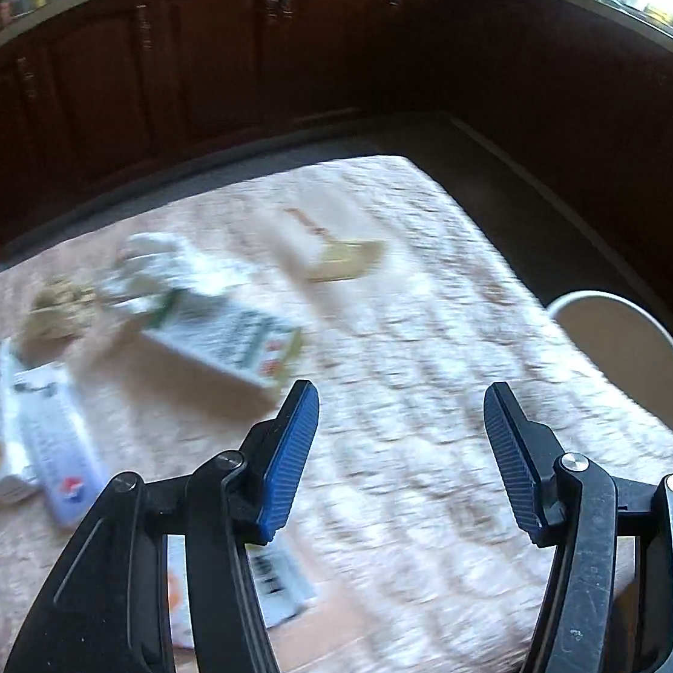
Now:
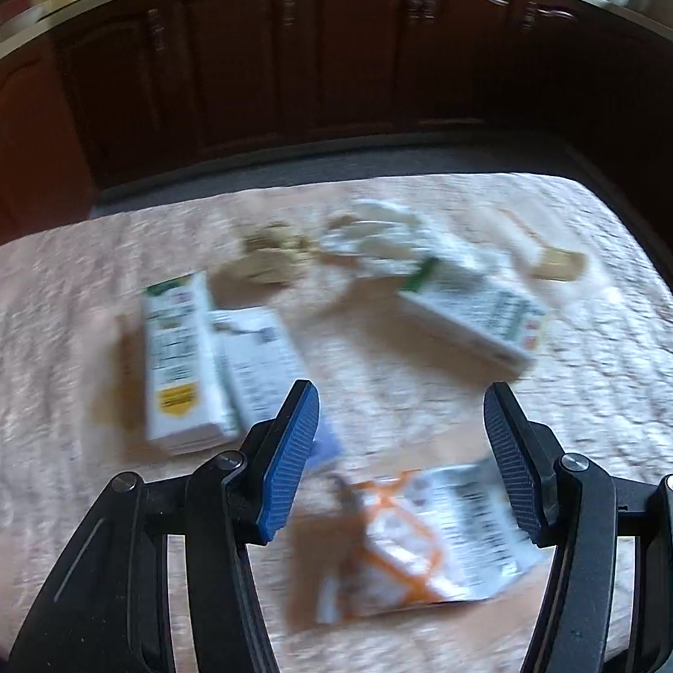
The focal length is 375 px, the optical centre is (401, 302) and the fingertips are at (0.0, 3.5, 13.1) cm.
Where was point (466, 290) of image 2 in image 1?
[207, 317]
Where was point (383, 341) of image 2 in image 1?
[147, 381]
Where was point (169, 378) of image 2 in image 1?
out of view
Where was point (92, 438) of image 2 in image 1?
out of view
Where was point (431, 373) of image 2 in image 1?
[185, 410]
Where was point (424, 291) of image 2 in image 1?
[166, 326]
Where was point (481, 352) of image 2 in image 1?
[227, 383]
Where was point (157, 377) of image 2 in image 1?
out of view
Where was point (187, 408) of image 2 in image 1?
out of view
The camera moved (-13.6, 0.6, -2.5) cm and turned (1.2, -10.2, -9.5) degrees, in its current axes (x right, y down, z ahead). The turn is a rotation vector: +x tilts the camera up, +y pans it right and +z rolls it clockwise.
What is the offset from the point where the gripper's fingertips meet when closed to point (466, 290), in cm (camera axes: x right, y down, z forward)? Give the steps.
Match in image 1: (207, 317)
Lens distortion: too large to triangulate
Depth ≈ 27.0 cm
Right of the camera = (x - centre x) · depth / focal length = (466 - 401) · 27.0 / 375 = 4.7 cm
Down from the camera = (y - centre y) · depth / focal length = (290 - 302) · 27.0 / 375 = -0.9 cm
From the fingertips = (right, down, depth) - fingertips = (4.7, -0.9, 27.0) - (0.0, 3.5, 13.1) = (4.7, -4.4, 13.9) cm
Would closing now pinch that exact spot? no
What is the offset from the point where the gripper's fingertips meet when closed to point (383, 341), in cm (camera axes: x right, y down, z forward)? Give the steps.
Match in image 1: (147, 381)
Lens distortion: too large to triangulate
Depth ≈ 27.0 cm
Right of the camera = (x - centre x) · depth / focal length = (383 - 401) · 27.0 / 375 = -1.3 cm
Down from the camera = (y - centre y) · depth / focal length = (341 - 302) · 27.0 / 375 = 2.8 cm
From the fingertips = (right, down, depth) - fingertips = (-1.3, 2.8, 27.0) - (0.0, 3.5, 13.1) = (-1.3, -0.7, 13.9) cm
Would closing now pinch that exact spot? no
